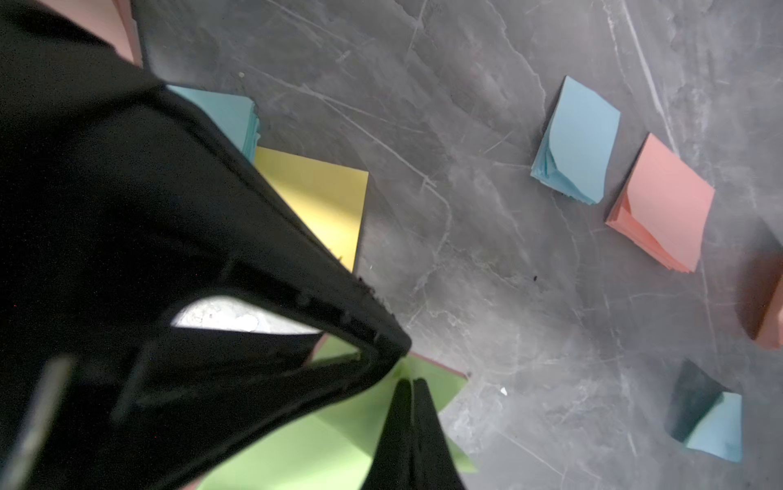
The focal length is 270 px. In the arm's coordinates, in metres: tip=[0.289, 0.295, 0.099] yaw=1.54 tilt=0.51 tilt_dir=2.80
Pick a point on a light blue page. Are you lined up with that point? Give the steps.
Light blue page: pixel (716, 436)
Spot straight below the gripper: (383, 325)
Gap right in the image ≈ 0.274 m
Gap up in the image ≈ -0.097 m
Image right, in the arm's axes = (cos(yaw), sin(yaw)) = (cos(1.54), sin(1.54)) = (0.031, 1.000)
Image up, in the arm's axes = (-sin(yaw), cos(yaw)) = (-1.000, 0.031)
Move = gap right × image right + gap up × image up = 0.274 × (0.031, 1.000) + (-0.097) × (-1.000, 0.031) = (0.105, 0.271) m
Target = tip + move = (0.289, 0.295) + (0.105, 0.271) = (0.394, 0.566) m
Distance to move = √(0.105² + 0.271²) = 0.291 m
Lined up (within 0.02 m)? 0.291 ≥ 0.02, so no
